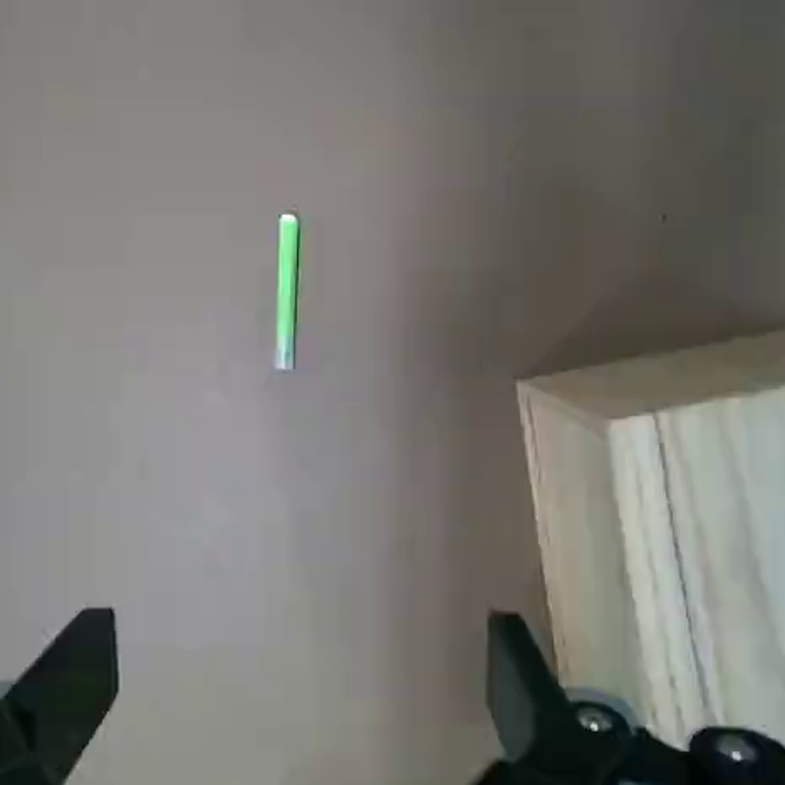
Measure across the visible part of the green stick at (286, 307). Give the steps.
True span ≈ 13.3 cm
Opposite edges: (284, 370), (289, 214)
Span in pixels = √((289 − 284)² + (370 − 214)²) = 156 px
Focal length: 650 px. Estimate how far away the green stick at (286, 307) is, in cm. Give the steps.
Depth = focal length × true span / span in pixels = 650 × 13.3 / 156 = 55.4 cm
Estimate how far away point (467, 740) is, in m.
0.630
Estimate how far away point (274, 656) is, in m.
0.619
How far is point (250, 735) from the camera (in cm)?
63.2
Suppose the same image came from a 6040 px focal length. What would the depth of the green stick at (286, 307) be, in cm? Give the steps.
Depth = focal length × true span / span in pixels = 6040 × 13.3 / 156 = 514.9 cm
